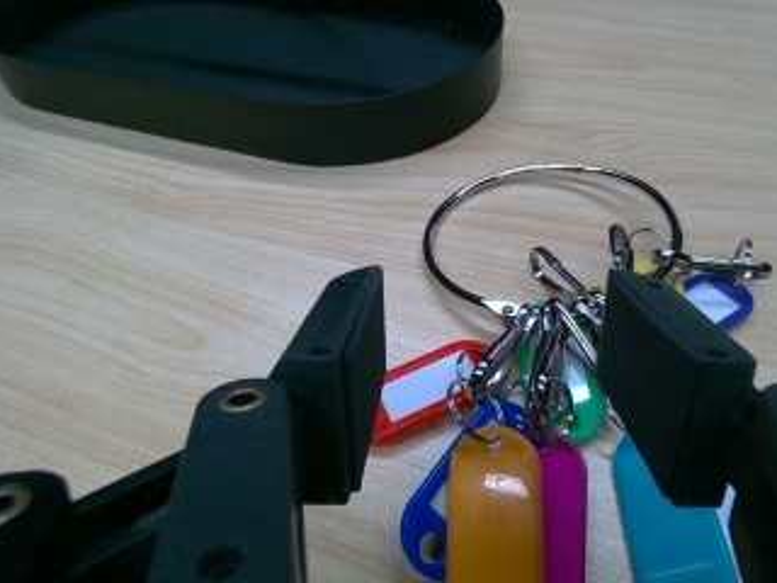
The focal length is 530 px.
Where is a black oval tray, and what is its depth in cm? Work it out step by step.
Location: (321, 83)
Opposite edges: (6, 82), (498, 82)
Size in pixels = 498 - 6 = 492 px
Actual size ~ 24.6 cm
Distance = focal length * actual size / size in pixels = 530 * 24.6 / 492 = 26.5 cm
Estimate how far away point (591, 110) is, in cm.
25.5
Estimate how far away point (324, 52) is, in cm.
30.2
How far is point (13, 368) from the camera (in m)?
0.166
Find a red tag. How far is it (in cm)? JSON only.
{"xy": [413, 394], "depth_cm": 15.0}
